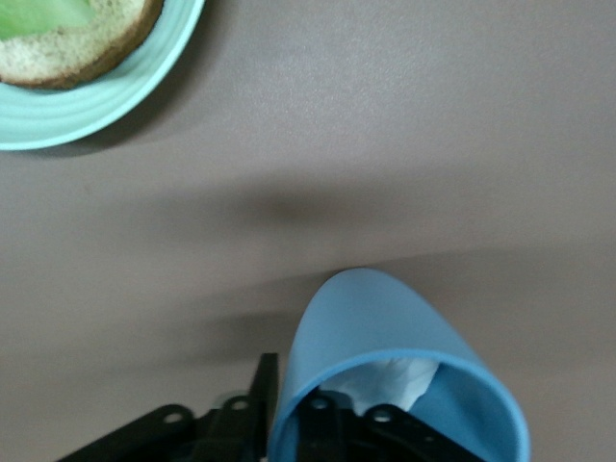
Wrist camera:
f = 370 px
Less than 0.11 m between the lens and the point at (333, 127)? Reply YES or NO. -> NO
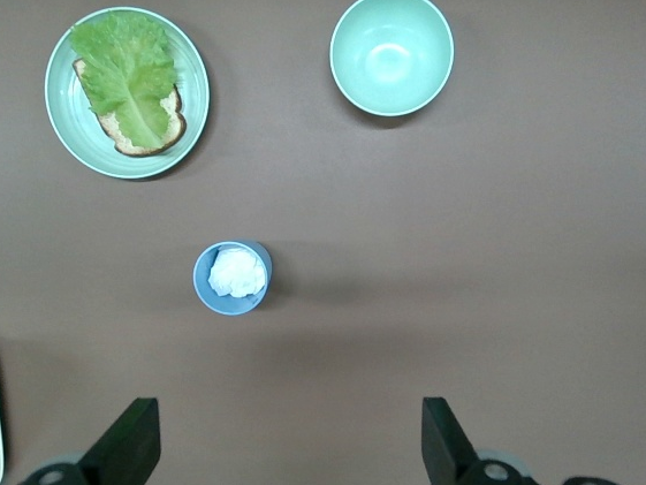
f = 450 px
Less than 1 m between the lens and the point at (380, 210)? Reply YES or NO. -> YES
